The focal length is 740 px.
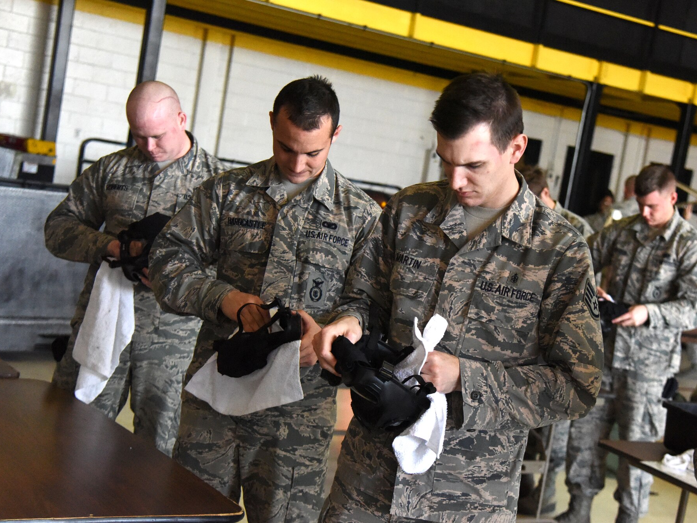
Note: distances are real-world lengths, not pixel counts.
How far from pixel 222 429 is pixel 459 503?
79 cm

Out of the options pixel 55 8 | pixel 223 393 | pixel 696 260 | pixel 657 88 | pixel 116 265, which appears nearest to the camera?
pixel 223 393

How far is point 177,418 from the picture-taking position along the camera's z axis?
112 inches

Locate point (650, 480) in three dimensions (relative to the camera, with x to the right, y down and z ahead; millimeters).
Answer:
(1442, 1048, 3549)

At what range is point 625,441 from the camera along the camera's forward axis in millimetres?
2965

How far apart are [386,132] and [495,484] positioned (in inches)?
348

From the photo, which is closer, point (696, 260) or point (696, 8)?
point (696, 260)

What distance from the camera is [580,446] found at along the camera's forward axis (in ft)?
12.5

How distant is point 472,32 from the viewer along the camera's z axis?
26.7 feet

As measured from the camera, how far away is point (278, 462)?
2135 mm

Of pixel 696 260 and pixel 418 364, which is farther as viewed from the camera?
pixel 696 260

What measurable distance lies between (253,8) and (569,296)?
6.88 meters

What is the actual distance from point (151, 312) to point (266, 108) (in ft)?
22.7

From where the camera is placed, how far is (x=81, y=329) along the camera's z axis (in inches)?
106

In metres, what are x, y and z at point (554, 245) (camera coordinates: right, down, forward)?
(0.45, -0.03, 1.61)

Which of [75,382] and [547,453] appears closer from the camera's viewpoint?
[75,382]

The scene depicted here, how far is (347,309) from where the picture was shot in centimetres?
175

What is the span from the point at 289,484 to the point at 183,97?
7.29 metres

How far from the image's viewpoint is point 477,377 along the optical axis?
152 centimetres

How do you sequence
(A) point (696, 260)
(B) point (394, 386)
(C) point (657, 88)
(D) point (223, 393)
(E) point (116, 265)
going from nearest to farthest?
(B) point (394, 386), (D) point (223, 393), (E) point (116, 265), (A) point (696, 260), (C) point (657, 88)

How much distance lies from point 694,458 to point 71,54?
25.7ft

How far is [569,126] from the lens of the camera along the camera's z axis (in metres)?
11.5

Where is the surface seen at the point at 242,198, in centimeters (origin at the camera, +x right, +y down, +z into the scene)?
(-32, -19, 225)
